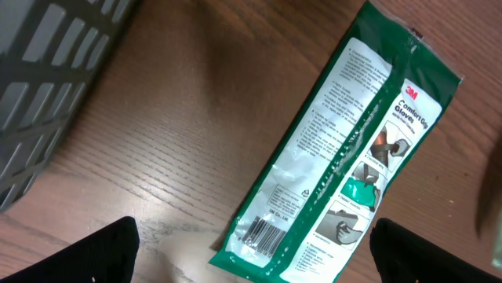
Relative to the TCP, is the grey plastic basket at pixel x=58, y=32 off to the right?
No
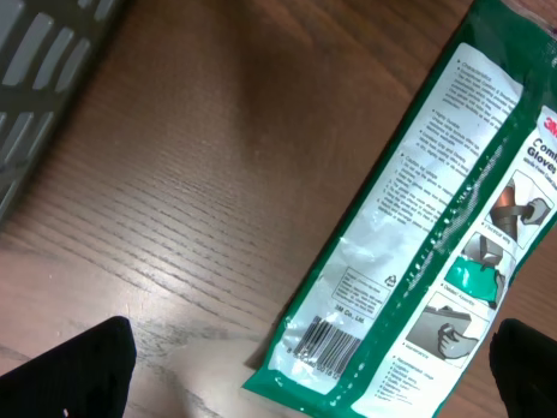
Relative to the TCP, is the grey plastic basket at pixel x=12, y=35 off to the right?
No
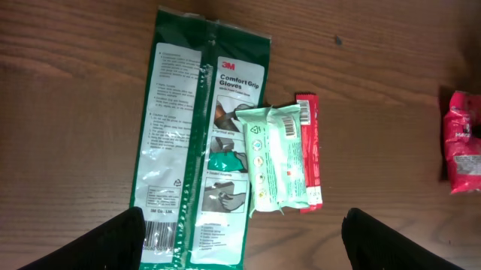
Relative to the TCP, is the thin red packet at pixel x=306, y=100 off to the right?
Yes
